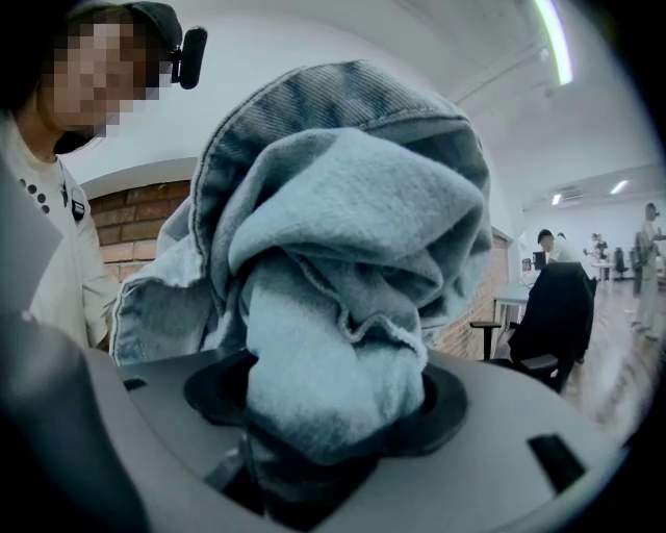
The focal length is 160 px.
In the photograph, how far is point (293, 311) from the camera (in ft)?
0.230

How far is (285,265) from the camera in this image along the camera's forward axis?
3.12 inches

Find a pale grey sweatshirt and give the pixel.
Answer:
(323,354)

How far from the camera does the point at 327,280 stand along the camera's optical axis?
75mm

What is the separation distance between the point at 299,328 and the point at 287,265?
0.031m

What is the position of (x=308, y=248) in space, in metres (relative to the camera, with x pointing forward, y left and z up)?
(0.068, 0.008, 0.008)

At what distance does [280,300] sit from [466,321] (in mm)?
1270

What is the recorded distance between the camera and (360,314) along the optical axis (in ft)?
0.230

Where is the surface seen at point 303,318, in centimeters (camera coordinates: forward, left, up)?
(6.9, 1.1, -2.4)

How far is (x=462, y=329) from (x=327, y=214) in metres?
1.225

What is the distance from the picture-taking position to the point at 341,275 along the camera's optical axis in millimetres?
73

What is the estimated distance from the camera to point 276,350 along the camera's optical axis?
2.47 inches

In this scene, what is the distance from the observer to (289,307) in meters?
0.071

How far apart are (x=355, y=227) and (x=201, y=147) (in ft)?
1.341

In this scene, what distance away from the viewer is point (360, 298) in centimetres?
7.1
